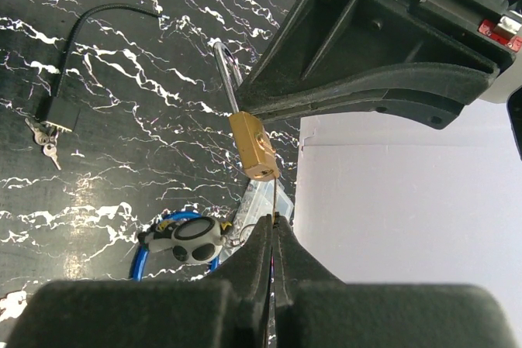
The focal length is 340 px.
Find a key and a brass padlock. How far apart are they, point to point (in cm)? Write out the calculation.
Key: pixel (49, 149), depth ≈ 38.4 cm
Brass padlock: pixel (252, 142), depth ≈ 14.0 cm
Offset in the image plane ≈ 25.3 cm
Depth offset = 38.4 - 14.0 = 24.4 cm
Total distance = √(offset in the image plane² + depth offset²) = √(25.3² + 24.4²) = 35.1 cm
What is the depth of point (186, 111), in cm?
56.4
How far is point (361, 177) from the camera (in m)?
0.832
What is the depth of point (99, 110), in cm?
43.6
